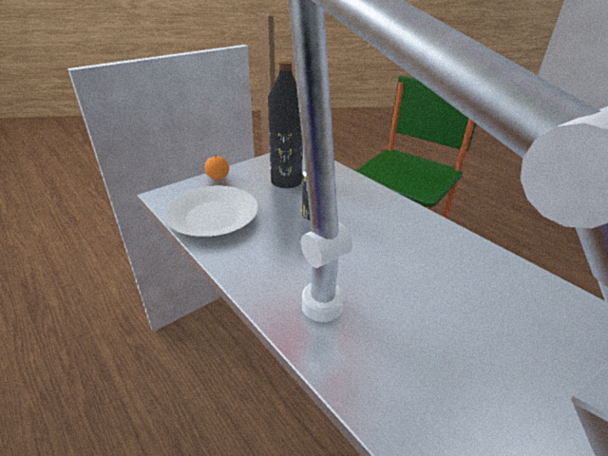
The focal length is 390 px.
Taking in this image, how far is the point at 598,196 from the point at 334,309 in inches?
19.72

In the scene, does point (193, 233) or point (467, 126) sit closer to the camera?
point (193, 233)

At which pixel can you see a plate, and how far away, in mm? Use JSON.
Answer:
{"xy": [211, 211], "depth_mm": 945}

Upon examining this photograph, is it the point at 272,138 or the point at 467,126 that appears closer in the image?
the point at 272,138

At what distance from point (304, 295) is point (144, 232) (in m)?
0.96

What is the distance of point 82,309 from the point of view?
1784mm

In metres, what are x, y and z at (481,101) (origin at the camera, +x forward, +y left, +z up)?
(0.253, -0.115, 0.082)

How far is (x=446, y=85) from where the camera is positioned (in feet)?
0.91

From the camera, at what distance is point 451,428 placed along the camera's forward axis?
53.2 cm

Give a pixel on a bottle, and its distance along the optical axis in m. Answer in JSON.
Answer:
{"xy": [285, 130], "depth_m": 0.953}

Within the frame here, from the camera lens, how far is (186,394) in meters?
1.46

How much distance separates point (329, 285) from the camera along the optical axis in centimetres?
64.6

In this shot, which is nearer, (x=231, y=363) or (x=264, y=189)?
(x=264, y=189)

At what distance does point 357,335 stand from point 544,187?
0.49 meters

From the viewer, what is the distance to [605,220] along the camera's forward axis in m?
0.20

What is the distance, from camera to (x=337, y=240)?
59.8 centimetres

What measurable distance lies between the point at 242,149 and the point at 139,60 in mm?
495

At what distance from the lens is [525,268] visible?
2.637 feet

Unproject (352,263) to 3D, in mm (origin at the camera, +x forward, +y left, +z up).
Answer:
(806, -101, -74)
